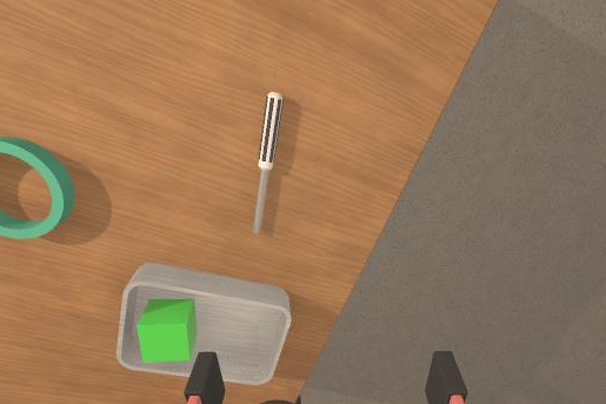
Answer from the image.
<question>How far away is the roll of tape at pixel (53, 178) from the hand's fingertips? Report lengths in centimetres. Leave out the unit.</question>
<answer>35.2</answer>
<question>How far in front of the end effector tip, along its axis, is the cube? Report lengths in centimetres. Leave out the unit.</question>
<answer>20.0</answer>
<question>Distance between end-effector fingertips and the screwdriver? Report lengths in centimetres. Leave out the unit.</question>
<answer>28.6</answer>
